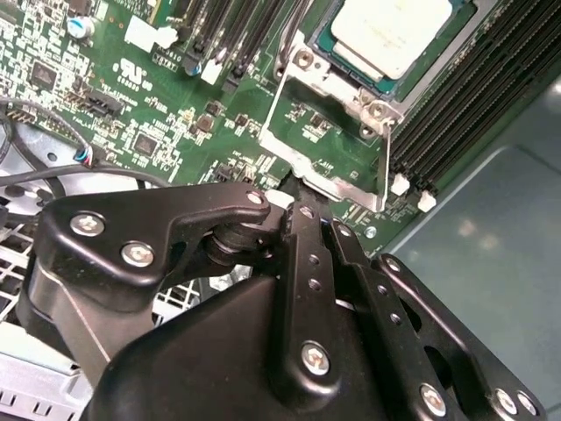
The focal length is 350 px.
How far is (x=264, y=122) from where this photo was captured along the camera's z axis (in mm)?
189

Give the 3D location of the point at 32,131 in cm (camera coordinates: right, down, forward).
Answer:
(-14.7, -4.7, 20.6)

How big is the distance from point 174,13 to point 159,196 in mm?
96

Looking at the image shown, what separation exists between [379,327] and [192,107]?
0.15 m

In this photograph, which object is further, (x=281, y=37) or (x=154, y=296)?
(x=281, y=37)

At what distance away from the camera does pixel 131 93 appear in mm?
181

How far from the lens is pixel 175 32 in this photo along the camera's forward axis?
0.15m

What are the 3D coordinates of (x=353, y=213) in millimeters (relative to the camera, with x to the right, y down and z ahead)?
(47, 3, 220)

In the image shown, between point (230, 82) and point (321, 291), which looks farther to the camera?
point (230, 82)

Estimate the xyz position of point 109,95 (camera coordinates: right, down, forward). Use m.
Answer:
(-0.089, -0.060, 0.182)

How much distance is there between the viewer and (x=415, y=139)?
0.19 m

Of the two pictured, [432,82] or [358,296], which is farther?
[432,82]

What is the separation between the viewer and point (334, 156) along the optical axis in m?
0.20

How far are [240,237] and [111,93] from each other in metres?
0.13

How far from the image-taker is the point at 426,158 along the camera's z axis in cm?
19.5

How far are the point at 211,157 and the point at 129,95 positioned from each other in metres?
0.05

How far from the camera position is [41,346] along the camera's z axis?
0.558 ft

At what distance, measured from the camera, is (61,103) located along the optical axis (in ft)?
0.60

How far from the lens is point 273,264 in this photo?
9.8 centimetres

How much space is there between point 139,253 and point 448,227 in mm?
177

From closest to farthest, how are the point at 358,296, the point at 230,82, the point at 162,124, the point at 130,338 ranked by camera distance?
the point at 130,338 < the point at 358,296 < the point at 230,82 < the point at 162,124

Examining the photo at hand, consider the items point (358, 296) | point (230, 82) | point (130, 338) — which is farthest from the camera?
point (230, 82)

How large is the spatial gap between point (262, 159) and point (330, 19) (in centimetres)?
7.9
